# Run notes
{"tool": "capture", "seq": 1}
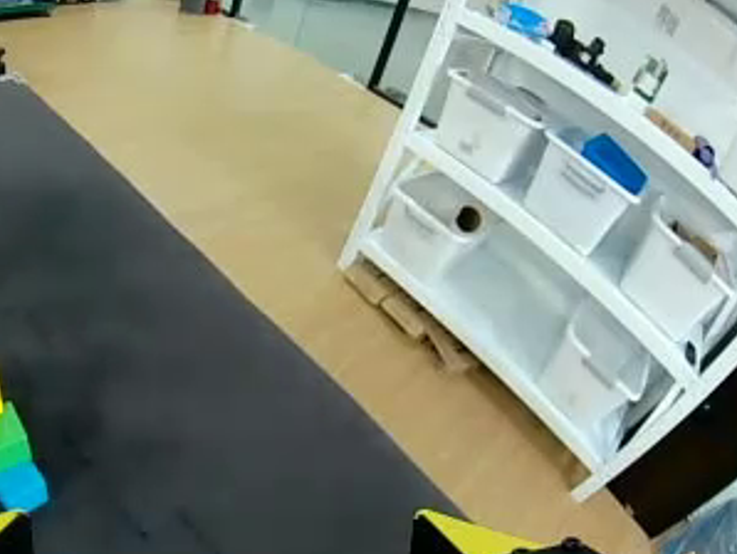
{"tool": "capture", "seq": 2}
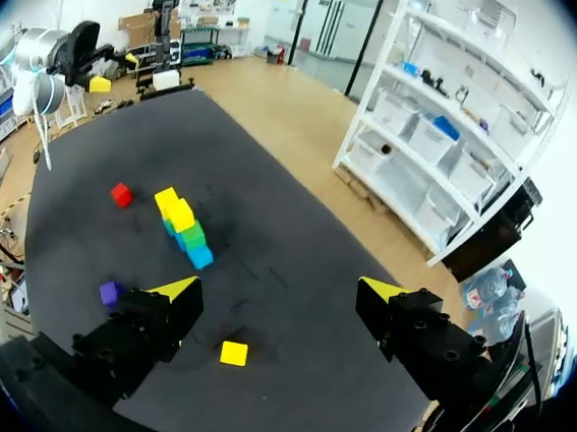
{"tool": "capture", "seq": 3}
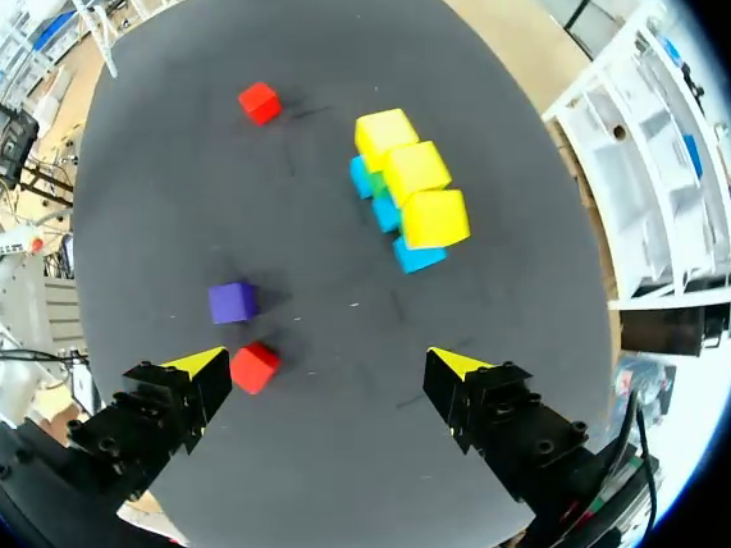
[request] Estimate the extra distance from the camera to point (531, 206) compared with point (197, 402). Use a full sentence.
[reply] The depth of point (531, 206) exceeds that of point (197, 402) by 0.6 feet.
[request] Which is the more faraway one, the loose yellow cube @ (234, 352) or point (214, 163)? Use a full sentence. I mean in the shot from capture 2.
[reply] Between the loose yellow cube @ (234, 352) and point (214, 163), the greater distance from the camera belongs to point (214, 163).
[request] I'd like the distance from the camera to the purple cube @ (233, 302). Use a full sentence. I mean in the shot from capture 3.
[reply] The picture puts the purple cube @ (233, 302) at a depth of 0.6 feet.
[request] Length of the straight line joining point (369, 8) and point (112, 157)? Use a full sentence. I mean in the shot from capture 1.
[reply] A straight line from point (369, 8) to point (112, 157) would be 6.9 feet long.
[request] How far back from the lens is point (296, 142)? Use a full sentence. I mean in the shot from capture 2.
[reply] Point (296, 142) has a depth from the camera of 5.9 feet.
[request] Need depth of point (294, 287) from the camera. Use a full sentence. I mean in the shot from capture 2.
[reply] Relative to the camera, point (294, 287) sits at a depth of 1.1 feet.
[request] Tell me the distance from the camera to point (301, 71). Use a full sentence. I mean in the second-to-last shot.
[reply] The camera's distance to point (301, 71) comes out to 10.4 feet.
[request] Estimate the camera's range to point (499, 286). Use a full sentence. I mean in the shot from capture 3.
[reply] Measured from the camera, point (499, 286) is 0.8 feet away.
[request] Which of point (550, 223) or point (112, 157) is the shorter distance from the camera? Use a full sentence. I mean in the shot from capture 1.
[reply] Comparing point (550, 223) and point (112, 157), the smaller distance from the camera belongs to point (550, 223).
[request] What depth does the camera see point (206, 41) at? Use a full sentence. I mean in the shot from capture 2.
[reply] Looking through the camera, point (206, 41) is about 8.3 feet away.
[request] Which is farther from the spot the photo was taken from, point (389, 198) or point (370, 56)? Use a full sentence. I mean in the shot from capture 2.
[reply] Measured from the camera, the farther of point (389, 198) and point (370, 56) is point (370, 56).
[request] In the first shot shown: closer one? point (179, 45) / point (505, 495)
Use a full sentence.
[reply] Between point (179, 45) and point (505, 495), the one more in the foreground is point (505, 495).
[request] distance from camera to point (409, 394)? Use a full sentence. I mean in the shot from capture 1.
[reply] Point (409, 394) is at a depth of 4.8 feet.
